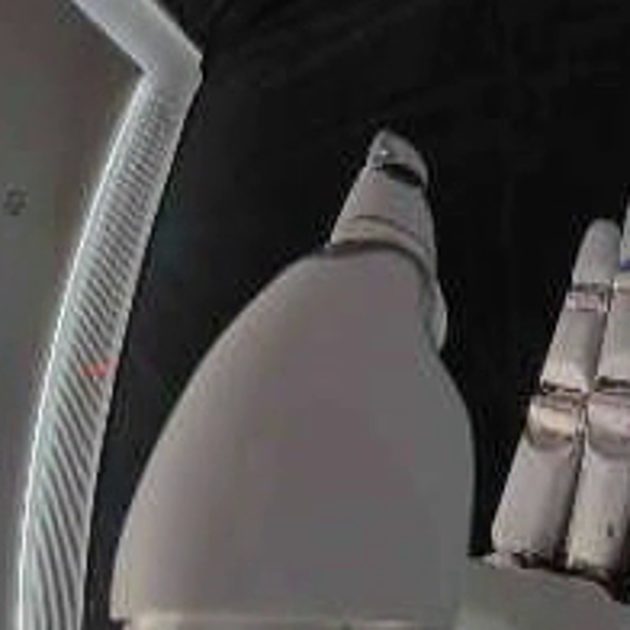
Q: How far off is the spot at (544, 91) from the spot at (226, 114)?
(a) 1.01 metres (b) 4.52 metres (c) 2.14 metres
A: (a)
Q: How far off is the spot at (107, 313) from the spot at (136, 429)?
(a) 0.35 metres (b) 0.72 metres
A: (a)
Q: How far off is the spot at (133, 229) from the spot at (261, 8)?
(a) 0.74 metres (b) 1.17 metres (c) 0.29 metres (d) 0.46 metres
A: (a)
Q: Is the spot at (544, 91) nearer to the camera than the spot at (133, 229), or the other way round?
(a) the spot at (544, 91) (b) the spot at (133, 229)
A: (a)
